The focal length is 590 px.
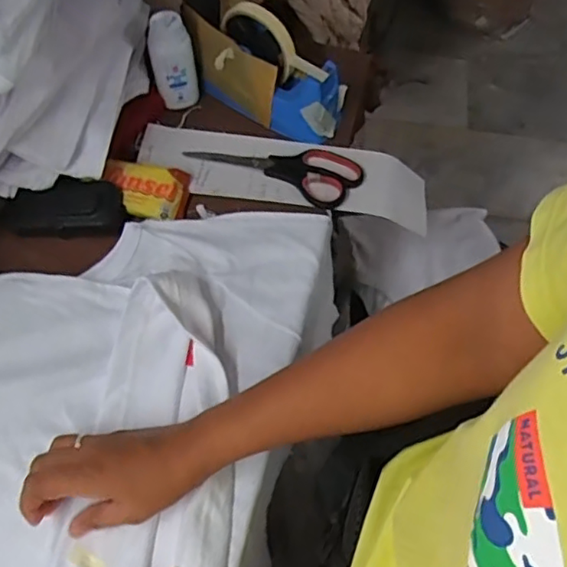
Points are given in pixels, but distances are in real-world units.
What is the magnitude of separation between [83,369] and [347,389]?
0.243 metres

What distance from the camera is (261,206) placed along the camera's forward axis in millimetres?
590

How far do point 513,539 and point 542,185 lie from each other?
5.037 ft

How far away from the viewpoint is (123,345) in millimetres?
506

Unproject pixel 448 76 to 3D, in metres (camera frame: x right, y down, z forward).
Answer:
(0.490, -0.616, 1.764)

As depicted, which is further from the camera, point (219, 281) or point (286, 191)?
point (286, 191)

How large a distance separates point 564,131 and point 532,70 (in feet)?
0.815

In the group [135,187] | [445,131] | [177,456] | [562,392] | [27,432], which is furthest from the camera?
[445,131]

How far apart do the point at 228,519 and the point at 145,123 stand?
412 millimetres

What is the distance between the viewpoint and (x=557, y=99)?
67.87 inches

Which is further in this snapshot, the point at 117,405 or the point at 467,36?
the point at 467,36

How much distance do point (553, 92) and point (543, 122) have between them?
0.126 meters

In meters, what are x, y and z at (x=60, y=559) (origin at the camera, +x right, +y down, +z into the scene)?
(-0.167, 0.207, 0.437)

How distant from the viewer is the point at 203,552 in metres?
0.428

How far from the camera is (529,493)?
0.672 ft

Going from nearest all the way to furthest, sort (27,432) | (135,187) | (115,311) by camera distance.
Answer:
(27,432)
(115,311)
(135,187)

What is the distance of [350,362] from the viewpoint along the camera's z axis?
0.387m

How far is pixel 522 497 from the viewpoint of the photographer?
206 mm

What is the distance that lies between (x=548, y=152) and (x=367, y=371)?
1.484 metres

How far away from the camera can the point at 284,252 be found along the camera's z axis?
56.3 centimetres

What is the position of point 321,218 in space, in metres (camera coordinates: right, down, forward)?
(0.038, -0.065, 0.585)

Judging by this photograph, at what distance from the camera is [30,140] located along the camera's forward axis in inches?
20.56

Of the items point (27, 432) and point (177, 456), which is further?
point (27, 432)
